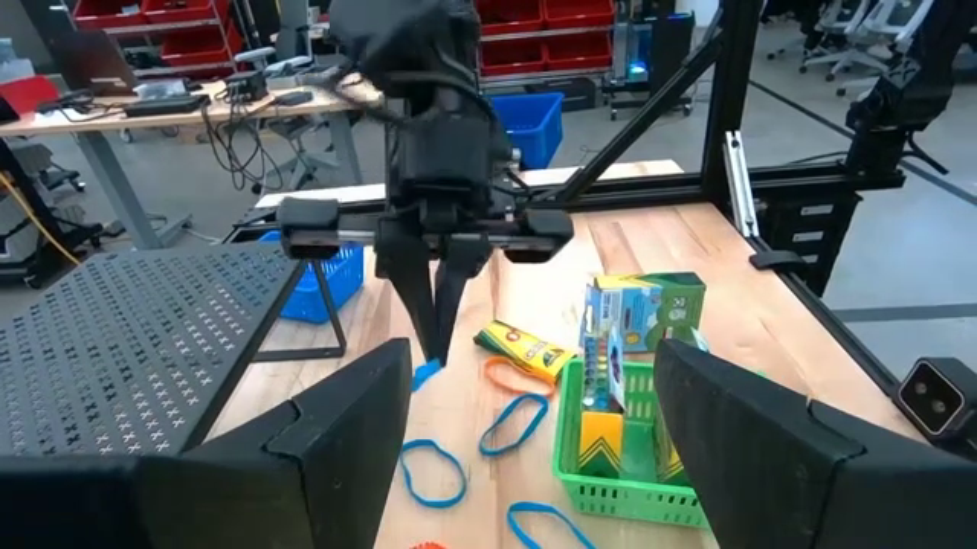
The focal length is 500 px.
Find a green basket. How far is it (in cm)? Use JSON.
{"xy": [632, 496], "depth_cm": 32.3}
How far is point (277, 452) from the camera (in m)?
0.06
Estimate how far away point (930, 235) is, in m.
2.09
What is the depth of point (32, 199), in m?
2.35
